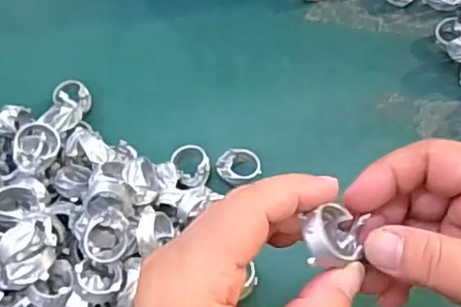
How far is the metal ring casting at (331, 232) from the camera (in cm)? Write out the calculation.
Edge pixels: (301, 217), (370, 217)
True size ≈ 2.7 cm
Apparent size = 370 - 301 = 69 px
Focal length ≈ 580 px
Depth = focal length * true size / apparent size = 580 * 2.7 / 69 = 22.7 cm
